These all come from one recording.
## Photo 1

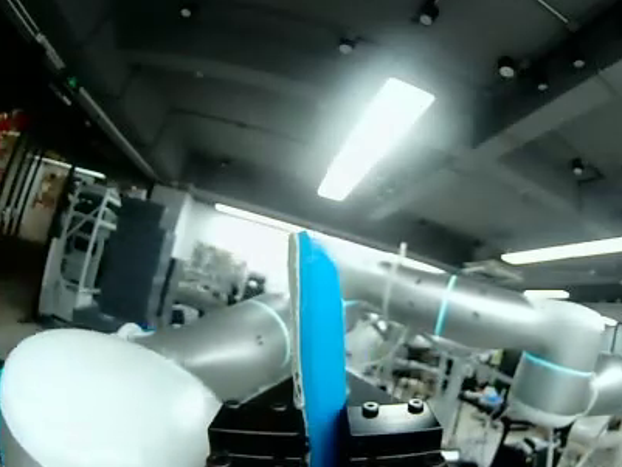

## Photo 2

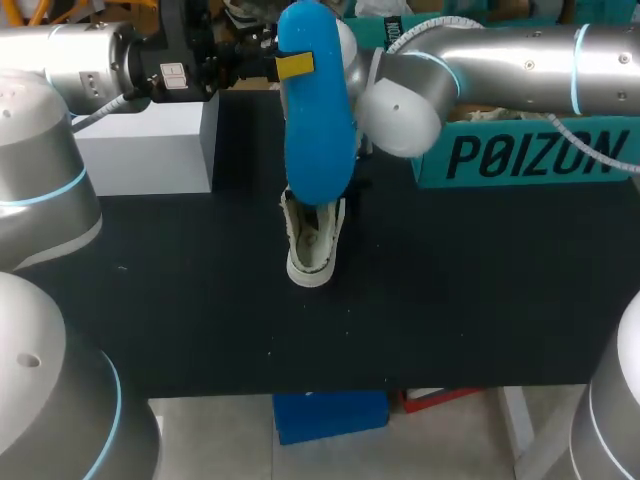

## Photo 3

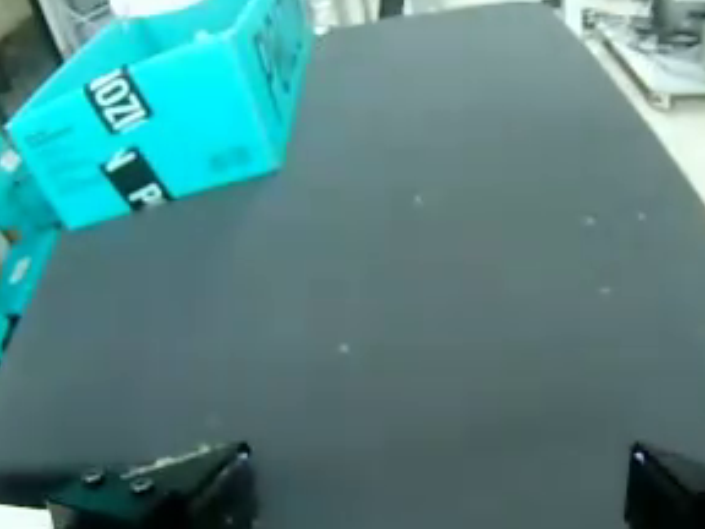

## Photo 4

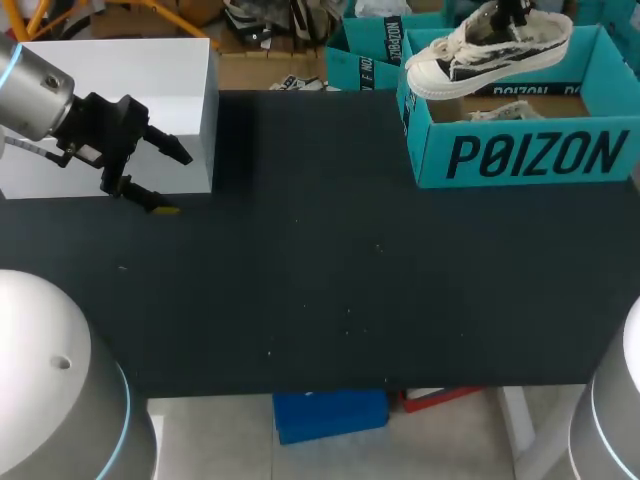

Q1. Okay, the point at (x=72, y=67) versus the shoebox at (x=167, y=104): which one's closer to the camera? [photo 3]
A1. Out of the point at (x=72, y=67) and the shoebox at (x=167, y=104), closest to the camera is the shoebox at (x=167, y=104).

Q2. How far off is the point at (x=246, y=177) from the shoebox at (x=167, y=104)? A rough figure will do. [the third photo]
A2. The 3D distance between the shoebox at (x=167, y=104) and the point at (x=246, y=177) comes to 11 centimetres.

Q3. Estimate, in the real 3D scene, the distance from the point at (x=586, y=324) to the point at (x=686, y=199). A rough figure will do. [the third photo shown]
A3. The distance of the point at (x=586, y=324) from the point at (x=686, y=199) is about 16 centimetres.

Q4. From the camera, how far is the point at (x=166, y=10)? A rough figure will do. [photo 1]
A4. The z-distance from the camera to the point at (x=166, y=10) is 205 centimetres.

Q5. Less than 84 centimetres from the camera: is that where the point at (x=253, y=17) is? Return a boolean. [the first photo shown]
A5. False

